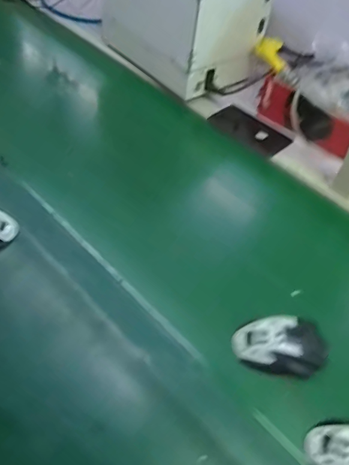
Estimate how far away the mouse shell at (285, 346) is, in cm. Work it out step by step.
Edges: (230, 338), (327, 353)
Actual span ≈ 12.7 cm
Span in pixels = √((327 - 230)² + (353 - 338)²) = 98 px
Focal length ≈ 430 px
Depth = focal length · actual span / span in pixels = 430 · 12.7 / 98 = 55.7 cm
